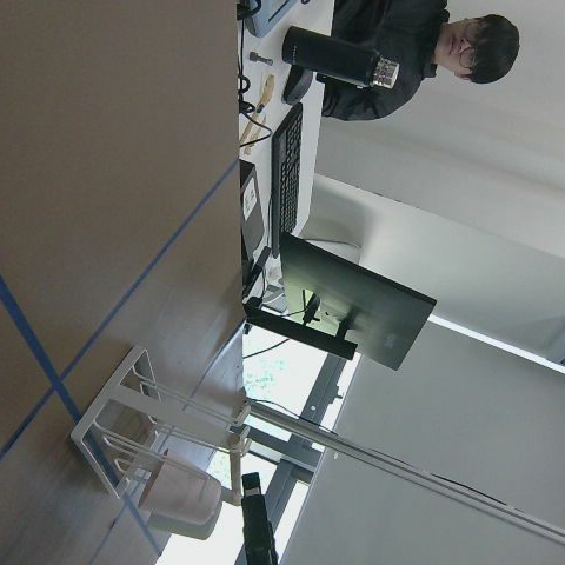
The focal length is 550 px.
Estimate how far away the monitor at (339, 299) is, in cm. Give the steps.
Physical span: about 31.3 cm
Endpoints: (282, 273), (417, 336)
Span in the image = sqrt((417 - 282)^2 + (336 - 273)^2) = 149 px
Depth = focal length * physical span / span in the image = 550 * 31.3 / 149 = 115.5 cm
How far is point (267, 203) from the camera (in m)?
1.343
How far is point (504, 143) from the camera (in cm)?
240.0
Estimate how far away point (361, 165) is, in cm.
247.6
